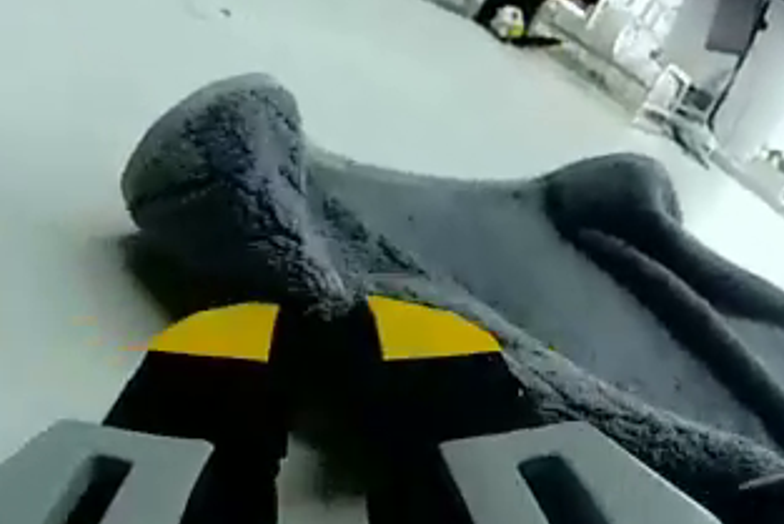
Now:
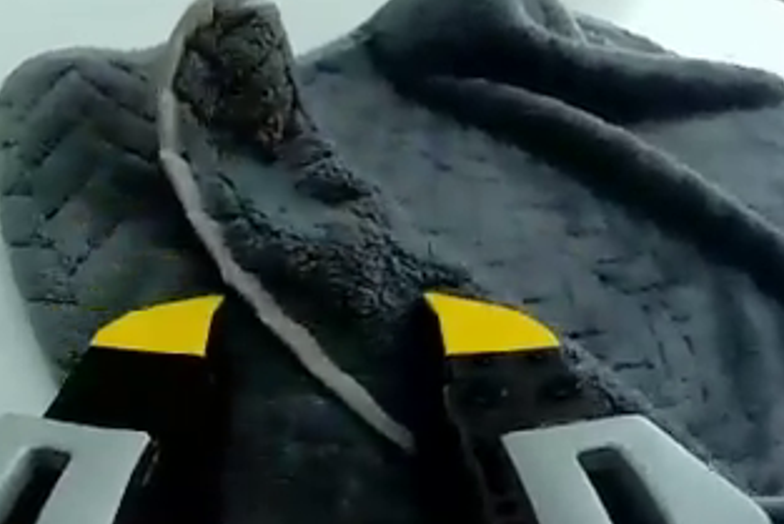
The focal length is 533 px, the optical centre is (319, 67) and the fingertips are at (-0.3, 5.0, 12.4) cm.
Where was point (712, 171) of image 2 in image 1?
[748, 356]
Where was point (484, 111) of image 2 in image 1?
[614, 261]
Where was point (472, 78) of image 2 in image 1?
[614, 237]
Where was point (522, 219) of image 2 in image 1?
[631, 337]
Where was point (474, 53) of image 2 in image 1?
[621, 220]
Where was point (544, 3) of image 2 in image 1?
[673, 200]
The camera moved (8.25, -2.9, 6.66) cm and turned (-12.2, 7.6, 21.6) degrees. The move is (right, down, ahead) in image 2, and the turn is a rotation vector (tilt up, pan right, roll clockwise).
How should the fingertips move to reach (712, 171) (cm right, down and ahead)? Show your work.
Match in image 1: (748, 356)
Lens distortion: too large to triangulate
Depth by eye ≈ 22.0 cm
Right of the camera ≈ 20.7 cm
Down from the camera ≈ 5.5 cm
From the fingertips = (right, down, depth) - fingertips = (20.7, 5.5, 22.0) - (-0.3, 5.0, 12.4) = (21.0, 0.5, 9.6) cm
If I closed now, would that point be between the fingertips? no
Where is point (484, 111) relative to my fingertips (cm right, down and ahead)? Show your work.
Match in image 1: (614, 261)
Lens distortion: too large to triangulate
Depth by eye ≈ 22.8 cm
Right of the camera ≈ 7.3 cm
Down from the camera ≈ 2.0 cm
From the fingertips = (right, down, depth) - fingertips = (7.3, 2.0, 22.8) - (-0.3, 5.0, 12.4) = (7.6, -3.0, 10.4) cm
If I closed now, would that point be between the fingertips? no
